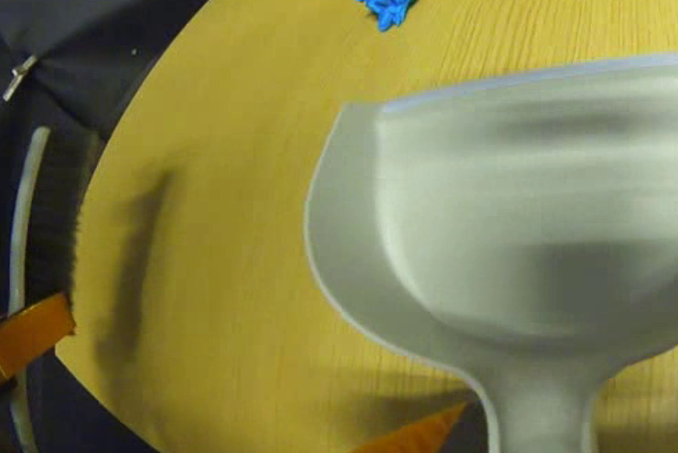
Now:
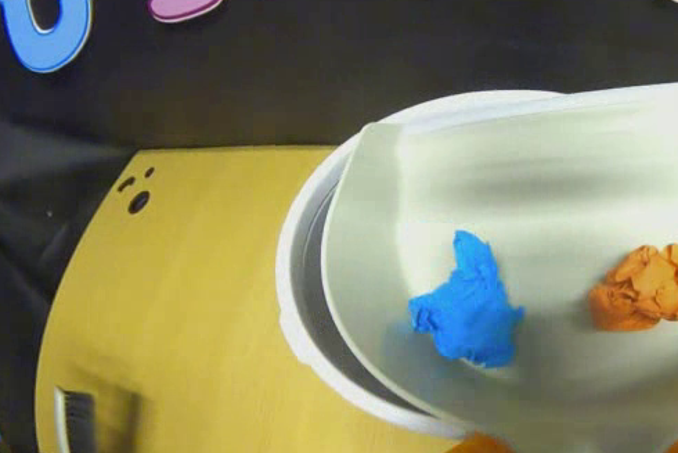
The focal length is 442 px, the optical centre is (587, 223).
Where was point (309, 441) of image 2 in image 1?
hidden
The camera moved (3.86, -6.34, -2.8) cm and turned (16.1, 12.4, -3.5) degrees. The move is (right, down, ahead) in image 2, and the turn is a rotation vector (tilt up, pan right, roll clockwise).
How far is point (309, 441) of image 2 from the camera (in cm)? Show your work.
In image 1: hidden, so can't triangulate
Estimated depth: about 22.3 cm
